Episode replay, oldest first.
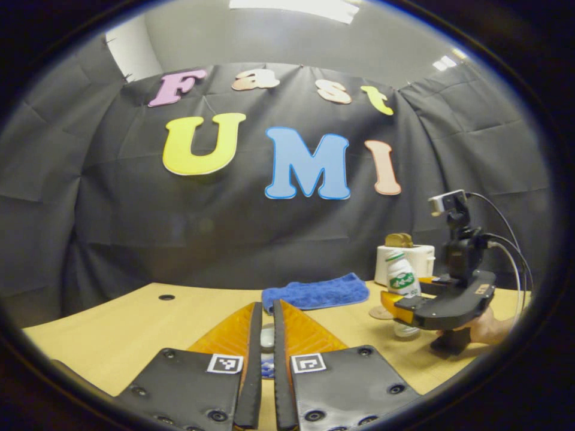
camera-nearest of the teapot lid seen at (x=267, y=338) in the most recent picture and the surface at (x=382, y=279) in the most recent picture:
the teapot lid seen at (x=267, y=338) in the most recent picture
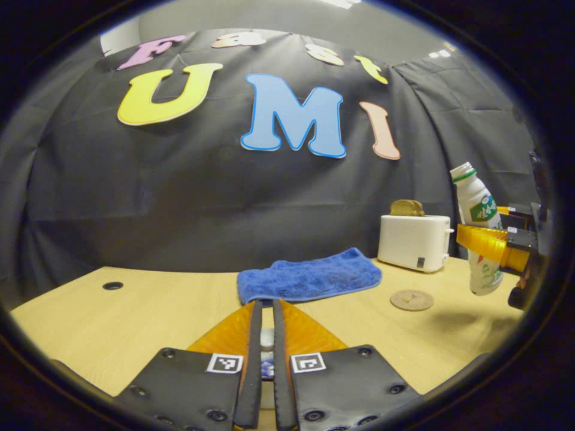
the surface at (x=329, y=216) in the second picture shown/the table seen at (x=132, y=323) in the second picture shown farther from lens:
the surface at (x=329, y=216) in the second picture shown
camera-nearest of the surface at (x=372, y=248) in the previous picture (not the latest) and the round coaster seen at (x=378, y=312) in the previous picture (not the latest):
the round coaster seen at (x=378, y=312) in the previous picture (not the latest)
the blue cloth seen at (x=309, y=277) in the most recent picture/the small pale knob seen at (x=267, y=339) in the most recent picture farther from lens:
the blue cloth
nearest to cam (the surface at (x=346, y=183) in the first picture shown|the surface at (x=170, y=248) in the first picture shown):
the surface at (x=170, y=248) in the first picture shown
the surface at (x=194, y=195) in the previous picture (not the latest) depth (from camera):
24 inches
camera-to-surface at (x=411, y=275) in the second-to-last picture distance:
10 inches
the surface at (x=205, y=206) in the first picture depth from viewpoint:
25 inches
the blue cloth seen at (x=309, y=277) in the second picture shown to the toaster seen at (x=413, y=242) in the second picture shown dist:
13 inches
